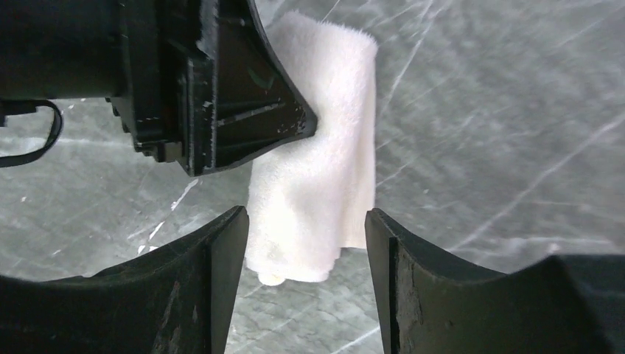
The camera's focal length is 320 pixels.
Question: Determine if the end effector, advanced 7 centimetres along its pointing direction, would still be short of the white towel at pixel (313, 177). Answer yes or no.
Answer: no

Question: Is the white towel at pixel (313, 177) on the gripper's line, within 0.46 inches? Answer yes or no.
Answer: no

